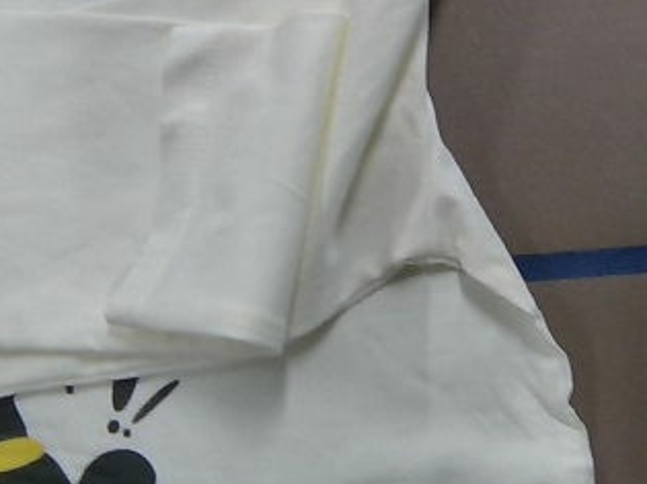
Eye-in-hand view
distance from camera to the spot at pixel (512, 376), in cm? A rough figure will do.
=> Somewhere near 33 cm.
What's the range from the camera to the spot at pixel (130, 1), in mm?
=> I'd estimate 388 mm.
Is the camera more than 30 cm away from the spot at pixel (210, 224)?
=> yes
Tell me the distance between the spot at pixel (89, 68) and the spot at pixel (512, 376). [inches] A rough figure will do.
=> About 8 in.
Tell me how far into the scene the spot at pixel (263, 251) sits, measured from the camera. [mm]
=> 339 mm.
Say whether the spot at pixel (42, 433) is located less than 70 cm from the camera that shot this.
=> yes
